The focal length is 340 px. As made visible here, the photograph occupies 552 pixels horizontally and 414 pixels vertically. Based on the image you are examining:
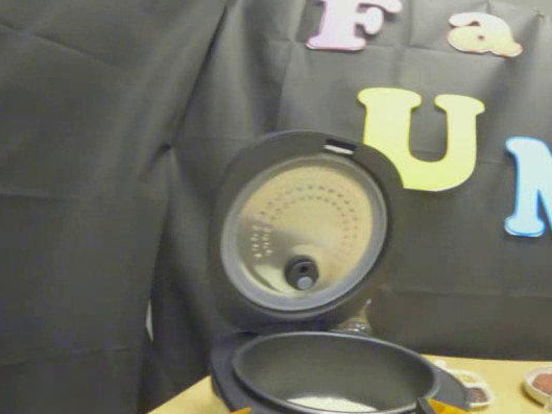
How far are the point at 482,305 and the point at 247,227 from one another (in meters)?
0.709

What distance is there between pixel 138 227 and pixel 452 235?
818mm

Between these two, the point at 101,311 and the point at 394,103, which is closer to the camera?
the point at 101,311

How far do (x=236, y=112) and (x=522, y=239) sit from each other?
2.973ft

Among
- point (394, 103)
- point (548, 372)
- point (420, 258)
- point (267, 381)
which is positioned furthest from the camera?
point (394, 103)

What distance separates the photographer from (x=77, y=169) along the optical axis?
675mm

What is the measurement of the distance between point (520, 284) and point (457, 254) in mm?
209

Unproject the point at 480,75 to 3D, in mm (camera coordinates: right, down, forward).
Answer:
(592, -485, 809)

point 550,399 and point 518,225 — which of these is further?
point 518,225

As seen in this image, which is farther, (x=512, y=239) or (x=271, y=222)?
(x=512, y=239)

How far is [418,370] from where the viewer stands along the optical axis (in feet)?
0.994

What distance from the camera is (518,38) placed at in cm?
76.6

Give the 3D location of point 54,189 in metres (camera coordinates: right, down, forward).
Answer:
(-0.494, -0.061, 0.622)

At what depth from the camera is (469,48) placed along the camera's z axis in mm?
835

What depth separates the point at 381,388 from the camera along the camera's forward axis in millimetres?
338

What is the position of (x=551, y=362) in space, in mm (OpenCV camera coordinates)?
(715, 455, 561)

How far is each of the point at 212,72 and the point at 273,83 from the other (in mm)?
222

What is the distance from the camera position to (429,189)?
0.799 m

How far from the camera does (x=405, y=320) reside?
769mm

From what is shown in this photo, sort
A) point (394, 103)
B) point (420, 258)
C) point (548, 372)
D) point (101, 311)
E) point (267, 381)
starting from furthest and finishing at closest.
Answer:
point (394, 103), point (420, 258), point (101, 311), point (548, 372), point (267, 381)

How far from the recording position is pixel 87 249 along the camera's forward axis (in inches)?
27.02

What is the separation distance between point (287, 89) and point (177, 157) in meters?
0.396

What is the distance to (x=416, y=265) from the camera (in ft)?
2.562
